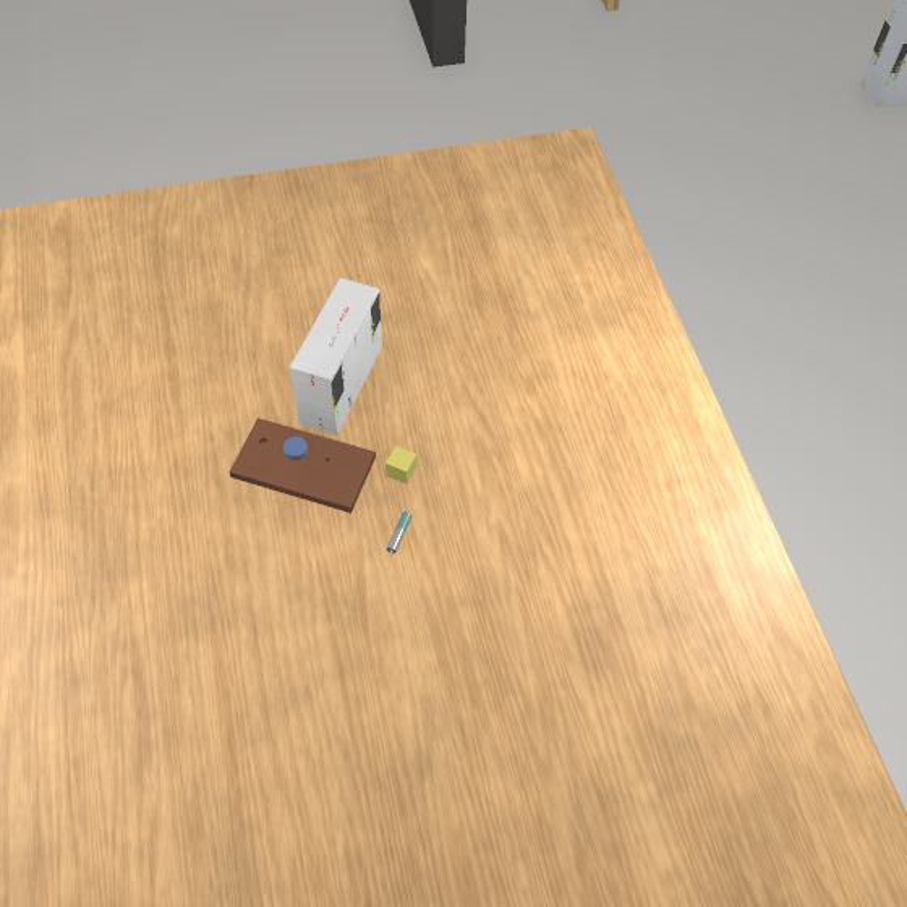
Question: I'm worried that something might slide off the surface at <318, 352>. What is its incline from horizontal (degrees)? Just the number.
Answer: 0

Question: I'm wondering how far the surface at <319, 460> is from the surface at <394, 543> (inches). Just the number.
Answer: 5

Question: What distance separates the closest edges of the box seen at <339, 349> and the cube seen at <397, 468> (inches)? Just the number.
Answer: 3

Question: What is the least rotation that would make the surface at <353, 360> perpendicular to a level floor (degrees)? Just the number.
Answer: 0

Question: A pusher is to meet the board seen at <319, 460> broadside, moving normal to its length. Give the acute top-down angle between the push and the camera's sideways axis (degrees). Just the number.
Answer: 74

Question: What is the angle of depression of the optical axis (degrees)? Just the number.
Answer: 57

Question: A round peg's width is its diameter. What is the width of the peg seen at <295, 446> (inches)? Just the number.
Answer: 1

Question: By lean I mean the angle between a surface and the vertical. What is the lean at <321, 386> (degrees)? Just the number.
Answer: 1

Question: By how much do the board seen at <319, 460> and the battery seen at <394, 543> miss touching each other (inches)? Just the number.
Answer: 2

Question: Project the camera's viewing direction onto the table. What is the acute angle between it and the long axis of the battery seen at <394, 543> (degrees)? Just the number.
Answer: 18

